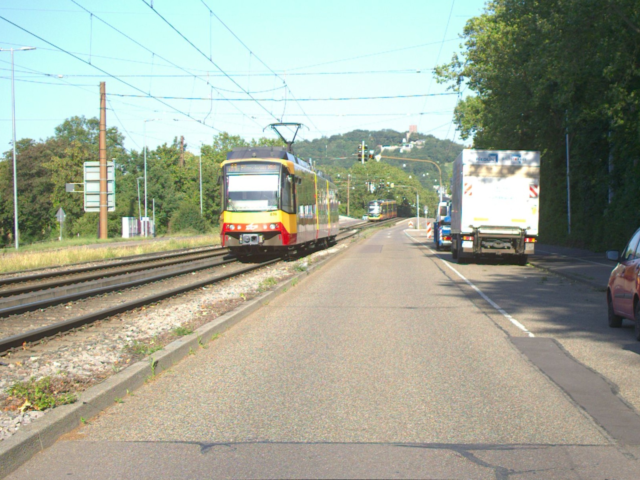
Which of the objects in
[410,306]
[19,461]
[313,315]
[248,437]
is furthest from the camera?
[410,306]

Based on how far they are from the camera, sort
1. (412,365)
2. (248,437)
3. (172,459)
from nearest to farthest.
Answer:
1. (172,459)
2. (248,437)
3. (412,365)

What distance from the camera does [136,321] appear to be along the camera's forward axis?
1921 cm

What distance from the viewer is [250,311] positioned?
20126mm

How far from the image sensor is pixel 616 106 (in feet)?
142

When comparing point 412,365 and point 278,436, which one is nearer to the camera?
point 278,436

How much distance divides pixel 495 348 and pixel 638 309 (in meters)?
2.82

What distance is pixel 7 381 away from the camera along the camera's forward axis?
11.9 m

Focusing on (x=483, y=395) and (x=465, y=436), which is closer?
(x=465, y=436)

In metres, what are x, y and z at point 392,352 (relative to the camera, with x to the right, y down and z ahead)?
(0.83, 1.27, 15.58)

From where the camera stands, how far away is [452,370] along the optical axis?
13729 mm

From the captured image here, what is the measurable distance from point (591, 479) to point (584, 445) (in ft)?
3.97

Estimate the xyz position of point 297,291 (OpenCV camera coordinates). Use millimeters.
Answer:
(-442, 1031, 27554)

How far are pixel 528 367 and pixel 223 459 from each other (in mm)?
6162

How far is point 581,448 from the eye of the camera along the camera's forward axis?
9111mm

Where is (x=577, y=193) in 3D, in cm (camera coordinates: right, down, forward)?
(1352, -245, 7176)

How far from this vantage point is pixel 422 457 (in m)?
8.64

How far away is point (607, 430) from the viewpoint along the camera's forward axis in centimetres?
994

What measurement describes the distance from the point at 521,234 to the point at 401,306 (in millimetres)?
21831

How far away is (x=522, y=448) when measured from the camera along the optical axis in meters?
9.23

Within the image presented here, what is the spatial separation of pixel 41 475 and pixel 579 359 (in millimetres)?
8400

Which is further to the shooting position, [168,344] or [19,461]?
[168,344]

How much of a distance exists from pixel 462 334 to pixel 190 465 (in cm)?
1016
